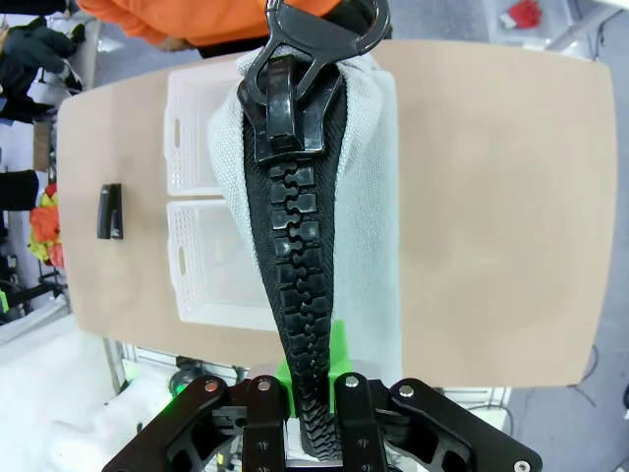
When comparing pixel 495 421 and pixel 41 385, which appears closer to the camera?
pixel 495 421

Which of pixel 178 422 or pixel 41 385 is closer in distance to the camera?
pixel 178 422

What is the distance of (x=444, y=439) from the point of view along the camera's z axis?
82 mm

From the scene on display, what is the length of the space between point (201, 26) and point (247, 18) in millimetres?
82

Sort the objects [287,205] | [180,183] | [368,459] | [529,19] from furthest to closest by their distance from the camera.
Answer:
[529,19]
[180,183]
[287,205]
[368,459]

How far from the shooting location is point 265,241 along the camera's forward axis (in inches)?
3.81

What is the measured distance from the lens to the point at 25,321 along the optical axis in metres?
1.635

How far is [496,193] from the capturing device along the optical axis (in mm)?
513

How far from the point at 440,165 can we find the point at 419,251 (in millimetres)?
141

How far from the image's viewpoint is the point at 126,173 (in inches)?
25.57

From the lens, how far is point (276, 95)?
0.088m

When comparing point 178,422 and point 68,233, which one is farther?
point 68,233

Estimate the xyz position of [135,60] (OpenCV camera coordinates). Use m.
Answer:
(-0.969, -0.961, 1.534)

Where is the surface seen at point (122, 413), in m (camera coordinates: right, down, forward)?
(-0.488, 0.423, 0.721)

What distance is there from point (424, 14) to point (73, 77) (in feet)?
5.836

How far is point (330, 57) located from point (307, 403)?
109 mm

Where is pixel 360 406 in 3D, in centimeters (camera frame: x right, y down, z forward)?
(1.1, 4.5, 9.1)

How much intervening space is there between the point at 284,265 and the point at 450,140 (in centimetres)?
49.8

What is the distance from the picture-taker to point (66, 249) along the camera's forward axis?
28.68 inches

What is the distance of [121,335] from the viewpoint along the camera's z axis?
2.443 feet

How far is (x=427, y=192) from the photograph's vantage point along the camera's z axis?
1.768ft

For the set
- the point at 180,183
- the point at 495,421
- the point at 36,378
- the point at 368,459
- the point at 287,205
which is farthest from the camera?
the point at 36,378

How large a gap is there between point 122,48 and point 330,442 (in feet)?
6.942
